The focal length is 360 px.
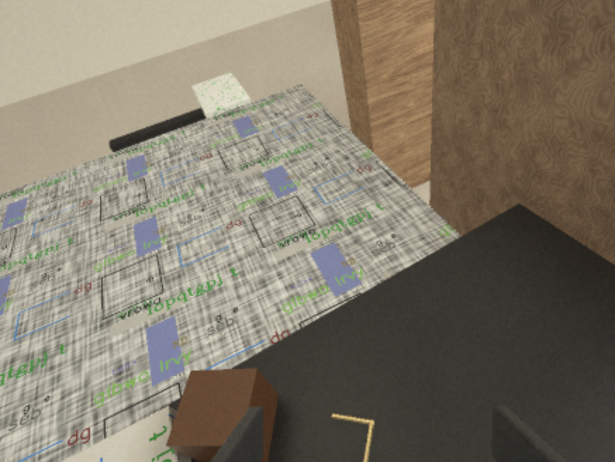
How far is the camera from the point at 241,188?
1.489 ft

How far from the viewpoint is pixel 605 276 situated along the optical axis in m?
0.253

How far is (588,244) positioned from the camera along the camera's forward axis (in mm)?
492

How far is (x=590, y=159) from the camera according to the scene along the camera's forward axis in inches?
17.68

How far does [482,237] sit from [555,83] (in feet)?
0.995

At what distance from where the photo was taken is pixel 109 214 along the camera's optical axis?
0.475 metres

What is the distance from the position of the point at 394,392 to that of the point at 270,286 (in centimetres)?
14.7

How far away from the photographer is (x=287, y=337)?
0.936ft

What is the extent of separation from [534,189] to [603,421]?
1.507ft

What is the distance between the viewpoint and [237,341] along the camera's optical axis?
29.7 centimetres

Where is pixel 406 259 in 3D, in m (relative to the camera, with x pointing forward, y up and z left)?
(0.315, -0.027, -0.088)

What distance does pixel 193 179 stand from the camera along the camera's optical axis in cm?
49.1

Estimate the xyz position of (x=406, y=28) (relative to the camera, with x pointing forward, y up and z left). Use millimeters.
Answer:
(1293, 678, -342)
